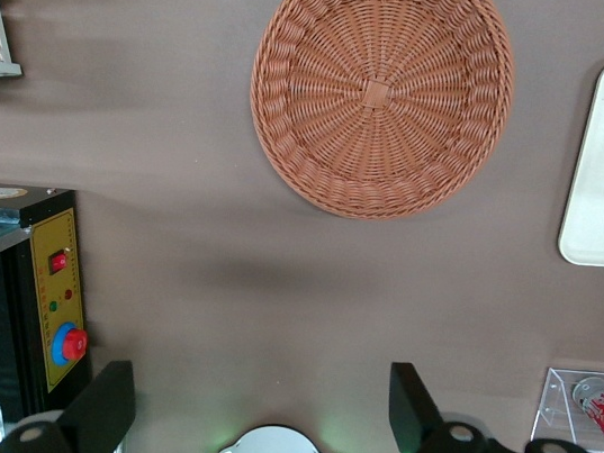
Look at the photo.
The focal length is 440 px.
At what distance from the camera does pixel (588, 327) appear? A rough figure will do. Approx. 622 mm
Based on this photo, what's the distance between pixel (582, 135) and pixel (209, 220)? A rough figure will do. Approx. 495 mm
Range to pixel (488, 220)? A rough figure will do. Approx. 586 mm
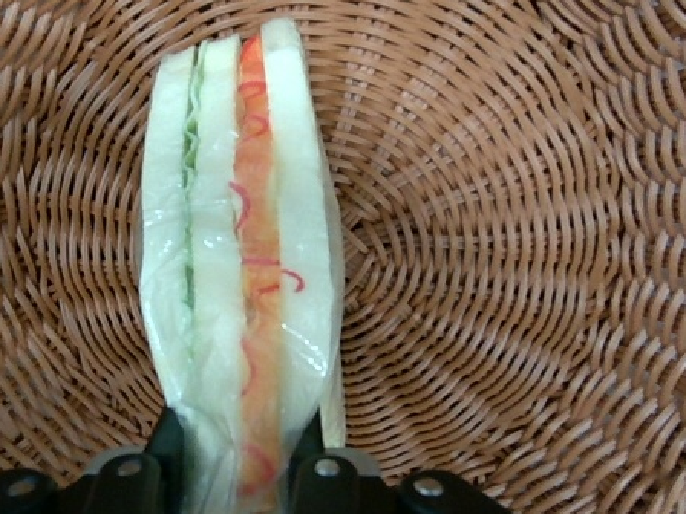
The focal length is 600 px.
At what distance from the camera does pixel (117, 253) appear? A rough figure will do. Approx. 223 mm
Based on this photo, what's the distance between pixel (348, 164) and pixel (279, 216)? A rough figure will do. Approx. 68 mm
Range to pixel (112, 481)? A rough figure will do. Approx. 111 mm
